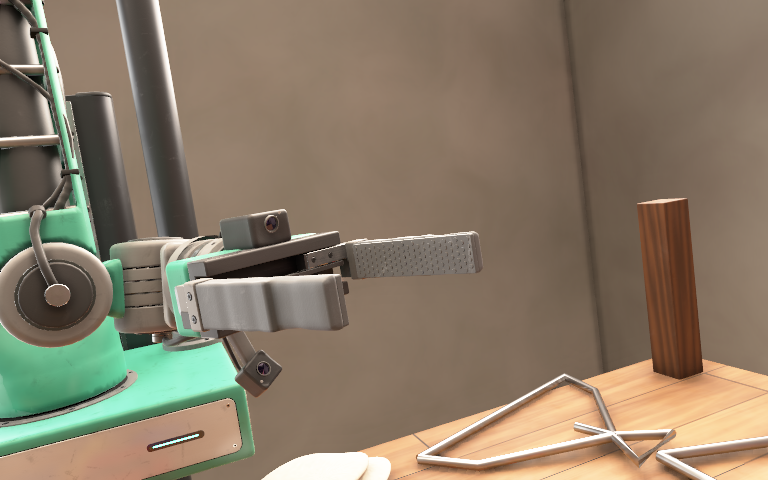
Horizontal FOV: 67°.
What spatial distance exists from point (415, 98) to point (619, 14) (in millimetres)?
870

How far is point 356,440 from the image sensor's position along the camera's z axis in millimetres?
2271

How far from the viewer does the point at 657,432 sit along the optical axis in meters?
0.668

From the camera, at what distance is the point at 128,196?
0.828 meters

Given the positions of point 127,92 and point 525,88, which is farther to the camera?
point 525,88

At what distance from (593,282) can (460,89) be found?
1.090 meters

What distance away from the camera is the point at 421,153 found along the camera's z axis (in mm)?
2328

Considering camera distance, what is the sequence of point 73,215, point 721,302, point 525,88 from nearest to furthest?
point 73,215 < point 721,302 < point 525,88

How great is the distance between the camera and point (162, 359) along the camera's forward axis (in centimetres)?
72.3

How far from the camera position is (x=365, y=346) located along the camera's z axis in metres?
2.270

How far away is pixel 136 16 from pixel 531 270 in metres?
2.098

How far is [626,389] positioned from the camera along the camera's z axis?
0.848 m

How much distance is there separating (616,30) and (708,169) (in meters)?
0.686

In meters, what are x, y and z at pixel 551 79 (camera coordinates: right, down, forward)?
(0.740, -0.709, 2.547)

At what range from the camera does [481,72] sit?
2.416 meters

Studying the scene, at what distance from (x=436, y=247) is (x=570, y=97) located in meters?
2.455

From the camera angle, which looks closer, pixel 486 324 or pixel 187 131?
pixel 187 131

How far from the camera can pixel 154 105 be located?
29.21 inches

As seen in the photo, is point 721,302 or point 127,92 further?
point 721,302

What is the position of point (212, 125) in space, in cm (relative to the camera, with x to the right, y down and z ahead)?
(-60.3, -40.3, 202.7)

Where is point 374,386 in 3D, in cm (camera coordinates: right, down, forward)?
(-3.8, 58.2, 229.1)

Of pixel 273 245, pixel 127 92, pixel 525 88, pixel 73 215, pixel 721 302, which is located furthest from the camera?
pixel 525 88

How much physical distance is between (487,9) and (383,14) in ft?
1.560
